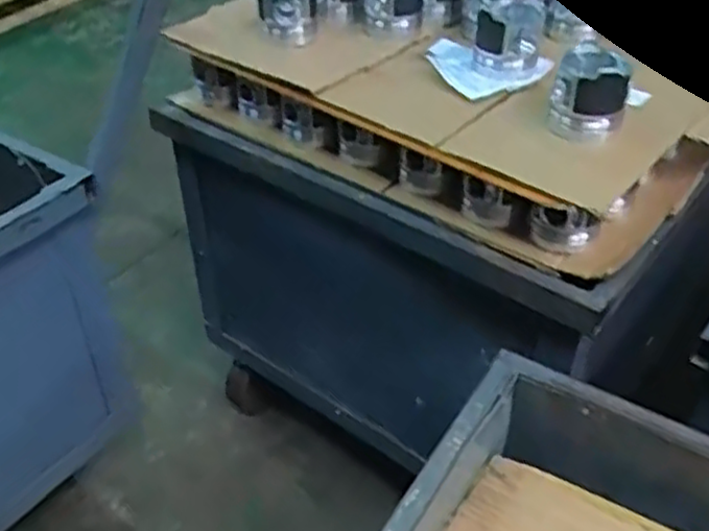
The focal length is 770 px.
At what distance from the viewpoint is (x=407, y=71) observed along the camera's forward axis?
99.0 centimetres

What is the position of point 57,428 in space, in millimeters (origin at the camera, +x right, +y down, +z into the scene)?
(-442, 243, 1140)

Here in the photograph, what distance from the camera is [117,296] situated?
1.94 metres

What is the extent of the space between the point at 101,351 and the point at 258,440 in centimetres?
48.4

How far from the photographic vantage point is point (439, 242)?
93.3 cm

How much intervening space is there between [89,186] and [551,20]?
2.234ft

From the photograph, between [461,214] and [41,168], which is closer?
[461,214]

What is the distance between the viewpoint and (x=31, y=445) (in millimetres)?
1113

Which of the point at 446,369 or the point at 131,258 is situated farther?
the point at 131,258

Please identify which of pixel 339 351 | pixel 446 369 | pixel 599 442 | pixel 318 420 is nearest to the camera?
pixel 599 442

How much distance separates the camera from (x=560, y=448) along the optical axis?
2.550 feet

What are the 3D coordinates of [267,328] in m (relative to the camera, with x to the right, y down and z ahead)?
(-0.153, 0.111, 1.357)

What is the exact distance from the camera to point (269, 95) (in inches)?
42.49

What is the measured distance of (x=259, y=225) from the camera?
1.22 meters

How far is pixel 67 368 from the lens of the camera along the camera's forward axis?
1.11 meters

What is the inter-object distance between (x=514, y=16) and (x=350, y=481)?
807 millimetres

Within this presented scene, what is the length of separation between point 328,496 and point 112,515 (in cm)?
41.1

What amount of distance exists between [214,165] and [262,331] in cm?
34.4

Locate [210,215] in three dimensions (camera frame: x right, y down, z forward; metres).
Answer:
(-0.236, -0.082, 1.253)

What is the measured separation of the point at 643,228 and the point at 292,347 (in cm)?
66.7

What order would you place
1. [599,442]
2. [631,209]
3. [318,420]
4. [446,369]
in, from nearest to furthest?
[599,442]
[631,209]
[446,369]
[318,420]

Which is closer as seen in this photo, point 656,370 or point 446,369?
point 446,369

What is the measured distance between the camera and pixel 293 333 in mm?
1334
